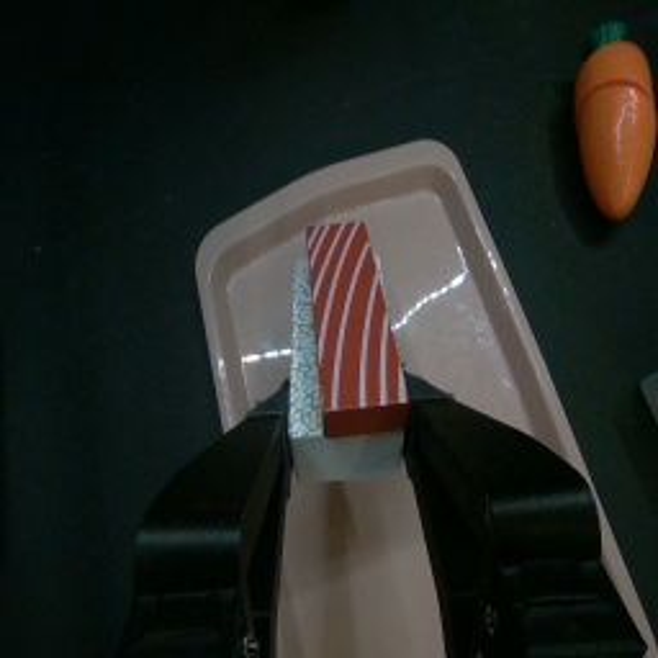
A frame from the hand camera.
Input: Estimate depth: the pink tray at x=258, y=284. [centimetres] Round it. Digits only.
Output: 22
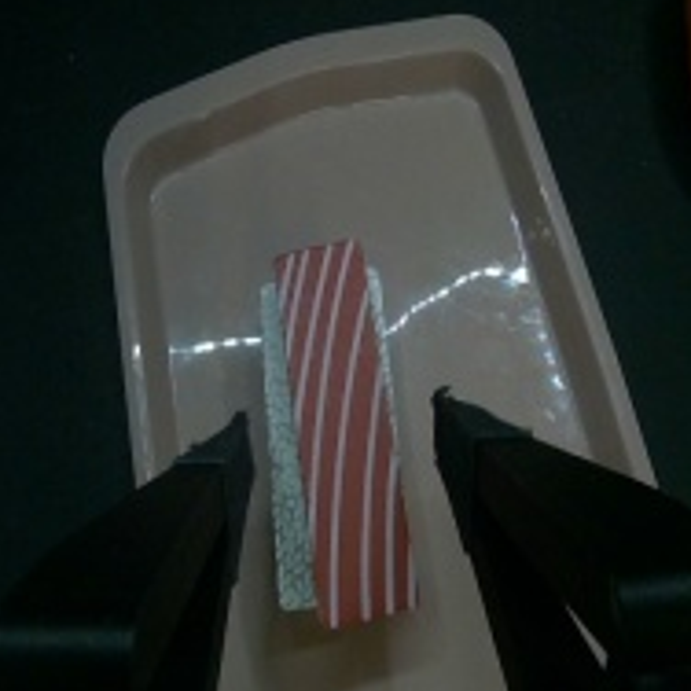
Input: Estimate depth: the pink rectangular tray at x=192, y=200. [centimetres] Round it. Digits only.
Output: 21
